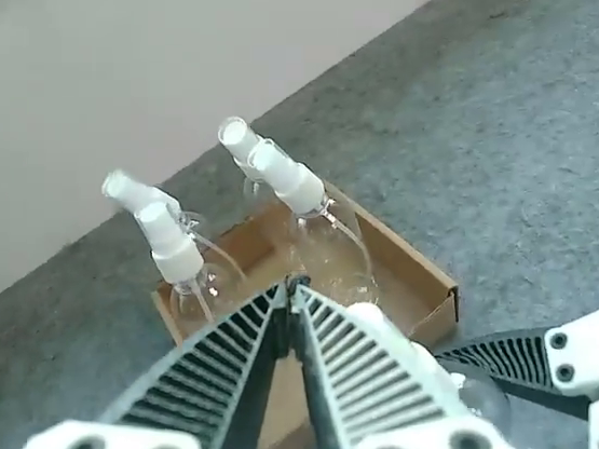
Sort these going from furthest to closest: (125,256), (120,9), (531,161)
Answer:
(125,256), (120,9), (531,161)

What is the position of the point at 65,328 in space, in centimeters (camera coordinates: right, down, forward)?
(-19.9, 8.9, 41.9)

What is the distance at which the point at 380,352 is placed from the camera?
0.101 m

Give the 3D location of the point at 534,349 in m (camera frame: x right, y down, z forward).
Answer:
(0.077, 0.041, 0.161)

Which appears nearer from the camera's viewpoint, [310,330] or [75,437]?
[75,437]

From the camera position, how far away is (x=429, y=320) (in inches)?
10.99

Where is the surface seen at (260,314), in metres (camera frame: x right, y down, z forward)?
(-0.009, 0.021, 0.116)

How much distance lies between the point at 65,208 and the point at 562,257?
42.8cm

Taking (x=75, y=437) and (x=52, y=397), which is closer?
(x=75, y=437)

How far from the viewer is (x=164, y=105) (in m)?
0.472

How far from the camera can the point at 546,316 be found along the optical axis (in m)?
0.297

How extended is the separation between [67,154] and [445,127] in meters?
0.342

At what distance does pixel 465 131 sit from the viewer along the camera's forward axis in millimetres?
419

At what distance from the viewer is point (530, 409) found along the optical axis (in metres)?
0.269

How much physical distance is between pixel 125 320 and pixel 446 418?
366mm

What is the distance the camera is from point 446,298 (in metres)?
0.283

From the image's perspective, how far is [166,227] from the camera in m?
0.246

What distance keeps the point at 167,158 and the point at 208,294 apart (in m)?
0.265

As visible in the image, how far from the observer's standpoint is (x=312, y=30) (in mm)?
515

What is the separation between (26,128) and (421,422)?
0.437 metres

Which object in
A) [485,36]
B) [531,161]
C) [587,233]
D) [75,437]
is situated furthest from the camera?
[485,36]

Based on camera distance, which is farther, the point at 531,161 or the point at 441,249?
the point at 531,161

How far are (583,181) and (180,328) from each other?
30.2 centimetres
